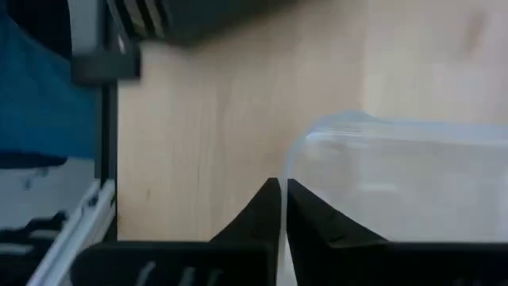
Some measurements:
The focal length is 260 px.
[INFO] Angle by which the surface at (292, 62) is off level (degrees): 0
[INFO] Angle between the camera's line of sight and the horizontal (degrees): 83
